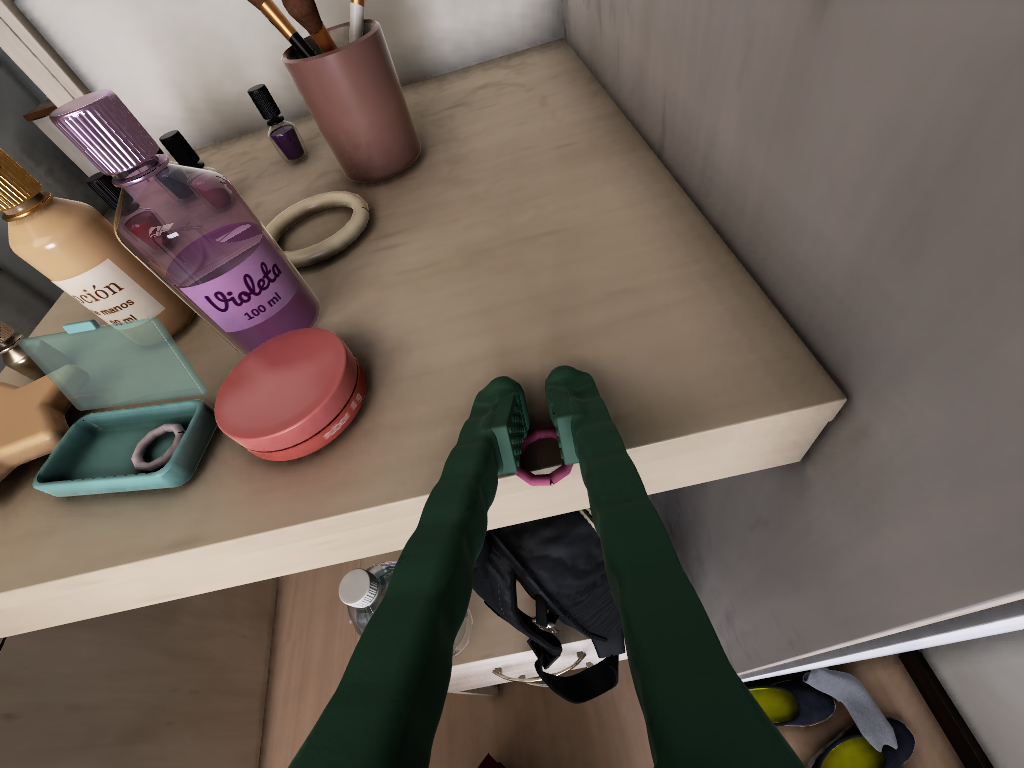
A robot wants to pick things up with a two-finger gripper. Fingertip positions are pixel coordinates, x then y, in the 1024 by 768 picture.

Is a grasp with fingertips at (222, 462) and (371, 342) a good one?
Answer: Yes

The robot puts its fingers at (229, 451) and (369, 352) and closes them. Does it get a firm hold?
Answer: Yes

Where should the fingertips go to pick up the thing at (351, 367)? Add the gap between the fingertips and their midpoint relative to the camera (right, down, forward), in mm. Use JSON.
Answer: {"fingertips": [[225, 464], [369, 342]], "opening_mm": 86, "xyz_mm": [-102, 7, 209]}

